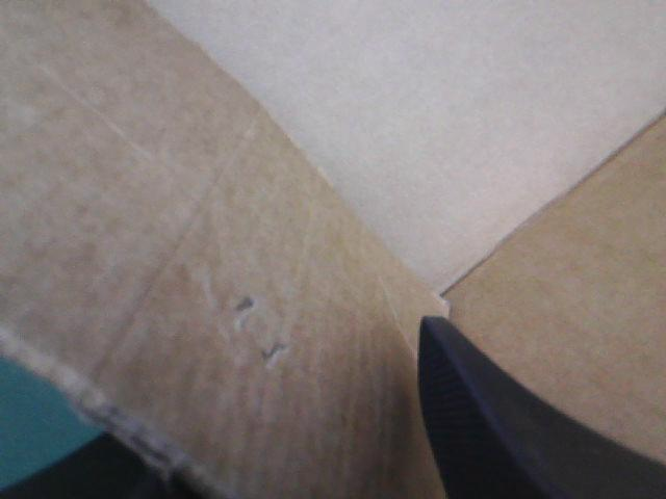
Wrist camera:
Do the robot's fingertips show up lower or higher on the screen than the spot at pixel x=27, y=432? Higher.
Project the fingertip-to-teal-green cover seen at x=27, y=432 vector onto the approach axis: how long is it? 5.3 cm.
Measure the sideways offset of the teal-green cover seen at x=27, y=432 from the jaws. 11.3 cm left.
